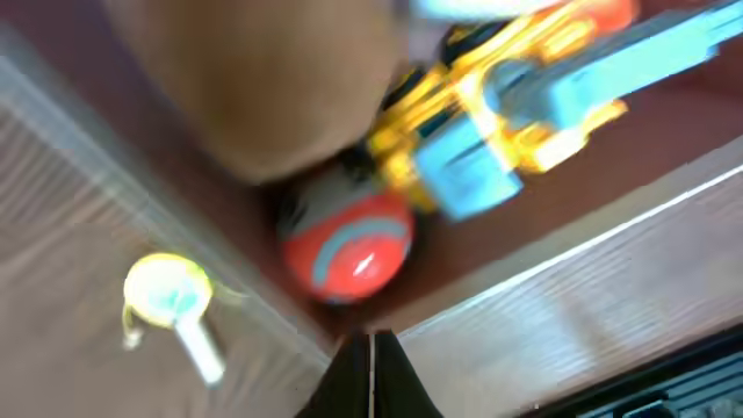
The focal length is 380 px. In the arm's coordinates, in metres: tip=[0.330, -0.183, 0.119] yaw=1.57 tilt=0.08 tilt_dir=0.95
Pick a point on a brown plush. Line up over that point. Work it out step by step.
Brown plush: at (272, 69)
Spot straight below the gripper: (362, 232)
Error right in the image ≈ -0.026 m
Error up in the image ≈ 0.059 m
Image right, in the arm's axes = (cos(yaw), sin(yaw)) = (cos(1.57), sin(1.57)) = (0.001, 1.000)
Image up, in the arm's axes = (-sin(yaw), cos(yaw)) = (-1.000, 0.001)
Move = error right × image right + error up × image up = -0.026 × (0.001, 1.000) + 0.059 × (-1.000, 0.001) = (-0.059, -0.026) m
Goal = tip + move = (0.330, -0.183) + (-0.059, -0.026) = (0.271, -0.209) m
Length of the move = √((-0.059)² + (-0.026)²) = 0.064 m
Lined up before moving (within 0.02 m)? 0.064 ≥ 0.02, so no
